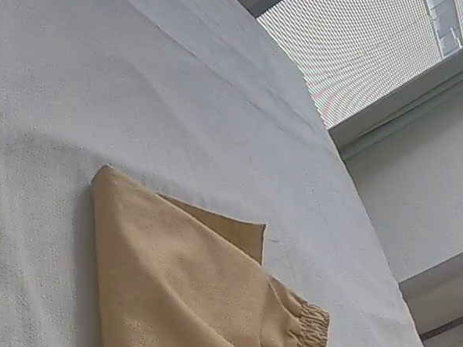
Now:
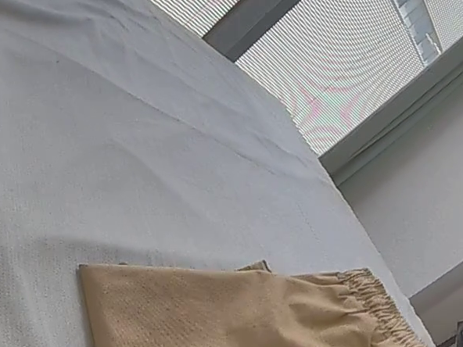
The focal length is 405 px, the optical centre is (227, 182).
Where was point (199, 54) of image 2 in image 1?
[220, 0]
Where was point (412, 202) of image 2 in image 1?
[414, 190]
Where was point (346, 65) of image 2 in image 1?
[369, 40]
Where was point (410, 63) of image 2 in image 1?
[428, 53]
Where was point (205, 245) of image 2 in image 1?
[205, 181]
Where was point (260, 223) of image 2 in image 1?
[263, 173]
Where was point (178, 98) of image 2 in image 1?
[196, 35]
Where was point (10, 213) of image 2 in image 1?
out of view
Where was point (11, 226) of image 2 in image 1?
out of view
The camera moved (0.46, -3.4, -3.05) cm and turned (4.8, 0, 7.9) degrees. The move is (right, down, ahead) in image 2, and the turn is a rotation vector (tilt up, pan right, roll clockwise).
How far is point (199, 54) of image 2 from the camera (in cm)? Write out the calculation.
In image 1: (220, 0)
Lens distortion: too large to triangulate
Depth ≈ 112.6 cm
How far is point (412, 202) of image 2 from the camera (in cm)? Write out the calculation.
In image 1: (414, 190)
Lens distortion: too large to triangulate
Depth ≈ 200.7 cm
